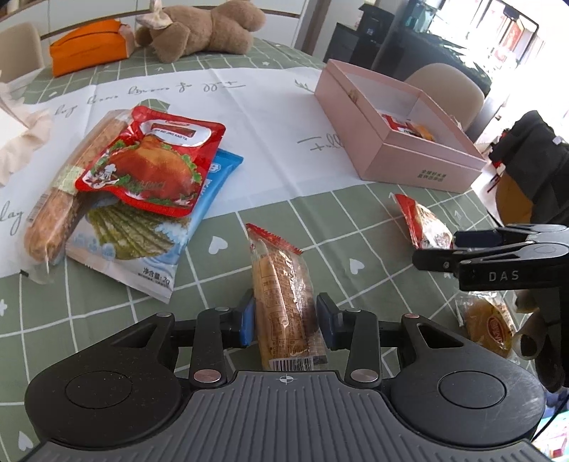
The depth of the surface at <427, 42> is 141.8 cm.
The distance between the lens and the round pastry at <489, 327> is 17.1 cm.
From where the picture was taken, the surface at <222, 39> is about 37.9 cm away.
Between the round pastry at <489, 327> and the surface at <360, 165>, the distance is 21.0 cm.
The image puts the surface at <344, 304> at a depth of 18.5 cm.
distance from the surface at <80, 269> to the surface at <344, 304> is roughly 19.2 cm
